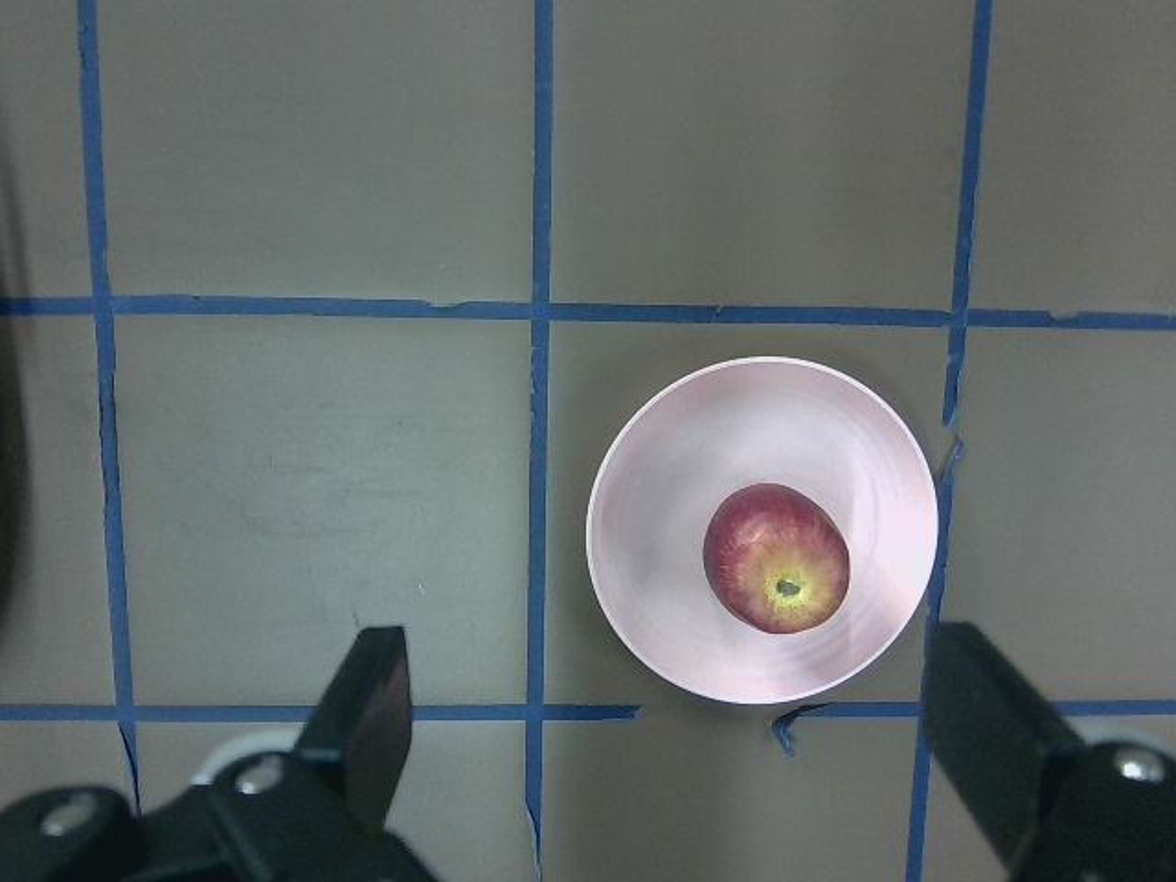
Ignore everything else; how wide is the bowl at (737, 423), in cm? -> Roughly 19.6 centimeters
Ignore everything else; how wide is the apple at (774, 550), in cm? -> Roughly 7.8 centimeters
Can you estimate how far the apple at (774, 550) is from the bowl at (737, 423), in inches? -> Roughly 3.5 inches
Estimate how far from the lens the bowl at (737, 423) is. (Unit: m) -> Roughly 0.485 meters
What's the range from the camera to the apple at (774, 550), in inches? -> Roughly 16.7 inches
